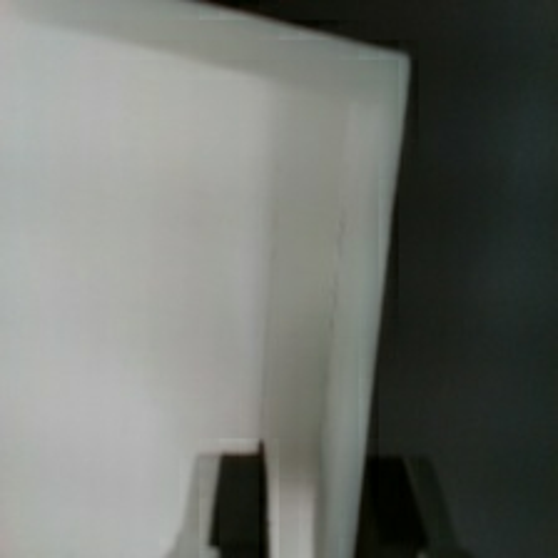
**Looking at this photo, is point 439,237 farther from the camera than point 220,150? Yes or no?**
yes

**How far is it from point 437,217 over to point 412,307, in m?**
0.025 m

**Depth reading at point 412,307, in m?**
0.183 m

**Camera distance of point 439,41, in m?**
0.166 m

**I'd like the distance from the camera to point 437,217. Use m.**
0.177 m

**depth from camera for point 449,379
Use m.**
0.189 m

